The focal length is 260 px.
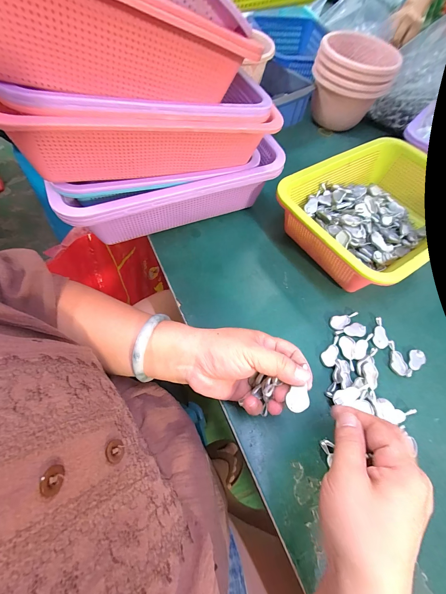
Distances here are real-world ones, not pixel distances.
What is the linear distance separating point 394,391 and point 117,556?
11.78 inches

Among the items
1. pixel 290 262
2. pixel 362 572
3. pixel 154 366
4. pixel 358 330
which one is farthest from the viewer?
pixel 290 262

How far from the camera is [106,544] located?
0.127m

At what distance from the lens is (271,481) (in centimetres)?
24.5

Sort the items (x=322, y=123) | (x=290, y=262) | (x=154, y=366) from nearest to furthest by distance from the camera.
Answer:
(x=154, y=366), (x=290, y=262), (x=322, y=123)

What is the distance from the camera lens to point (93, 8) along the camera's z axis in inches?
6.91

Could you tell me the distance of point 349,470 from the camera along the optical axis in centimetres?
17.4

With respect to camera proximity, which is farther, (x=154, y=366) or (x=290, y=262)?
(x=290, y=262)

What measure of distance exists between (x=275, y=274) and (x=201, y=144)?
0.619ft

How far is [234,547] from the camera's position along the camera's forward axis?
339 mm

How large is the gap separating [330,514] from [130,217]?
329mm

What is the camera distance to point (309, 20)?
0.692 metres

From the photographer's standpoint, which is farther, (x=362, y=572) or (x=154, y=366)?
(x=154, y=366)

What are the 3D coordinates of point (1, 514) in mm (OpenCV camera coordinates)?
(-92, 90, 107)

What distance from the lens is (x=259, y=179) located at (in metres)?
0.345

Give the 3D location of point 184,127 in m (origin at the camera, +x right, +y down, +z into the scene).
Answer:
(-0.038, -0.168, 0.256)

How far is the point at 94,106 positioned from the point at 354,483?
34.8 cm

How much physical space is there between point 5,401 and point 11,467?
0.099 feet

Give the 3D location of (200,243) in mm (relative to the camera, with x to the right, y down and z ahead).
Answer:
(-34, -80, 387)

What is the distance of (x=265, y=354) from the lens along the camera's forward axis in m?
0.222

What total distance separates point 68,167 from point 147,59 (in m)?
0.133

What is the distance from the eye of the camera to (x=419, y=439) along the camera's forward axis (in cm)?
26.9

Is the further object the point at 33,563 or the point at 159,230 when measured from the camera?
the point at 159,230
